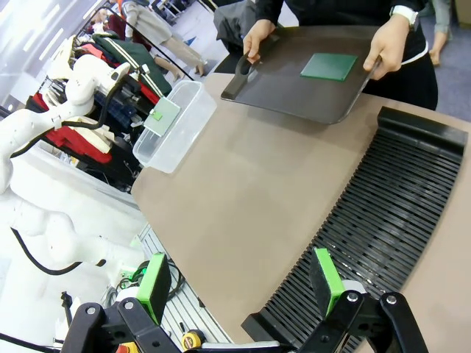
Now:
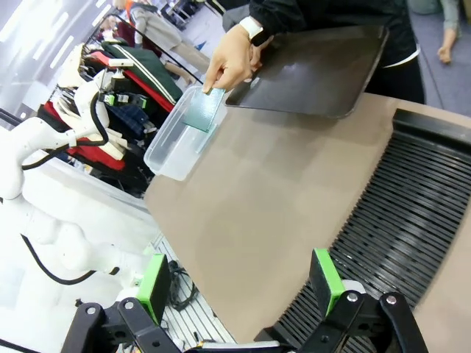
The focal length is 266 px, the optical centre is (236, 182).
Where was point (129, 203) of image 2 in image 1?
[114, 196]
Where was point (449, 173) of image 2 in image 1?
[431, 169]
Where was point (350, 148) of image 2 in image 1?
[336, 143]
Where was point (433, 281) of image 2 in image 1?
[414, 269]
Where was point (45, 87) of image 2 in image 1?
[33, 79]
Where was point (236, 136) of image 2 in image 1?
[225, 130]
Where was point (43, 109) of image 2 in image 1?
[32, 100]
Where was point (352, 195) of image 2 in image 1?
[337, 187]
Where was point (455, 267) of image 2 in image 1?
[436, 257]
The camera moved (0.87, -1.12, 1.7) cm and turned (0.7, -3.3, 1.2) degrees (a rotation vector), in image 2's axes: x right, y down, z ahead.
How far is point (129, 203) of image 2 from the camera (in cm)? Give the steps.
Same point in image 1: (114, 196)
Lens distortion: too large to triangulate
Depth: about 225.8 cm
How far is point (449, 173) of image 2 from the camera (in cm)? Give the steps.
Same point in image 1: (431, 169)
Lens distortion: too large to triangulate
Depth: about 32.1 cm
